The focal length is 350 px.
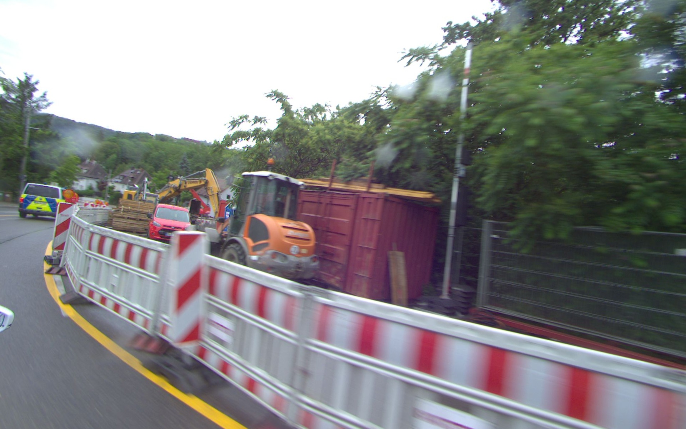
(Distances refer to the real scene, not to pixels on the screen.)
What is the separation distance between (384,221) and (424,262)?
1.86 m

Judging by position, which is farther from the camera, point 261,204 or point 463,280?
point 463,280

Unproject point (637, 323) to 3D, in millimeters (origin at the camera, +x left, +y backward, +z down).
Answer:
(-4994, -6006, 1631)

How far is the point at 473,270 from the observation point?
35.7 feet

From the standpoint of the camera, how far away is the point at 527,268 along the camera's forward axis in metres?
7.26

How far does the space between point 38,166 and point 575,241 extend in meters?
53.0

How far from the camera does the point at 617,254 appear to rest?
21.2 feet

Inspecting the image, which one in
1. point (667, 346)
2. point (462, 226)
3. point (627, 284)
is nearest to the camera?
point (667, 346)

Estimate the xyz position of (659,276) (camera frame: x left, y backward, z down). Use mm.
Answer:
(-5399, -6046, 873)

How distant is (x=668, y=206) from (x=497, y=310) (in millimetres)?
3284

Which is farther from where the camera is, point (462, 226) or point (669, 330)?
point (462, 226)

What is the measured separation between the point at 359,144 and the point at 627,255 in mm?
7393

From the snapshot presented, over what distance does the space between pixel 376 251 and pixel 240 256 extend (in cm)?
289

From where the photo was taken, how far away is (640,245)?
20.8ft

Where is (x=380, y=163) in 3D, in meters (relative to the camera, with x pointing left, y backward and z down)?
(-0.91, -8.84, -1.45)

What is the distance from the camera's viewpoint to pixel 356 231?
806 cm

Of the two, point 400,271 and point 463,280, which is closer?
point 400,271

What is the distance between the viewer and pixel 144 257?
13.8 feet

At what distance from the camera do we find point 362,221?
799cm

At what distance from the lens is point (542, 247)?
291 inches

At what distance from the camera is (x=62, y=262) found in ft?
21.9

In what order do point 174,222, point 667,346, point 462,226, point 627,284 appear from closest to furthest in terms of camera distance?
point 667,346 < point 627,284 < point 462,226 < point 174,222

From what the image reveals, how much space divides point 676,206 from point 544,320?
279 cm
